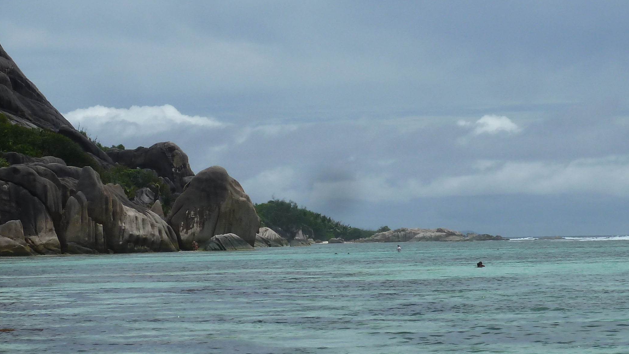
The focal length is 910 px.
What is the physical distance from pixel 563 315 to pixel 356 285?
1500 cm

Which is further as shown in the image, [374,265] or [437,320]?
[374,265]

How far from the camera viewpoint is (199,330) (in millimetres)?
17890

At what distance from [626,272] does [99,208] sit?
143 ft

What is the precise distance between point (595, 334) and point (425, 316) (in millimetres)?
4914

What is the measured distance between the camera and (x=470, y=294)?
2929 centimetres

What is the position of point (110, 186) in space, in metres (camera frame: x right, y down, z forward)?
(-17.83, 0.83, 78.81)

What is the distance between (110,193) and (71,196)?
5.10 m

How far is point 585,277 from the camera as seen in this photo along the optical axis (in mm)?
41190

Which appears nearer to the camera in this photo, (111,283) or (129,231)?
(111,283)

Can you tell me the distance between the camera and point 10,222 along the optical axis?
65899 mm

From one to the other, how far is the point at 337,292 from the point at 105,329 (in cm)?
1364

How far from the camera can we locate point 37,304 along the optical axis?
2426 cm

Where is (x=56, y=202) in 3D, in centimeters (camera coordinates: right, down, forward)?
(-2027, 206, 7093)

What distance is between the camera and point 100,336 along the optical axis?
16722 millimetres

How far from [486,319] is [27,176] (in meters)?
55.1

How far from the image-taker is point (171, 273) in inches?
1727

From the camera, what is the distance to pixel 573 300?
26088mm

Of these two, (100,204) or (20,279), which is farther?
(100,204)

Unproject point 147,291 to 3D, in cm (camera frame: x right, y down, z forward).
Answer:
(-562, 382, 3056)

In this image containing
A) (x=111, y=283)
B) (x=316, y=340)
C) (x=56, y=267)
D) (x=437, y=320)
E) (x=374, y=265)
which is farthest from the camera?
(x=374, y=265)

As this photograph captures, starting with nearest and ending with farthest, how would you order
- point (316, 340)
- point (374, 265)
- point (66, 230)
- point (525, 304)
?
point (316, 340)
point (525, 304)
point (374, 265)
point (66, 230)

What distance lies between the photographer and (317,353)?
14.3 m
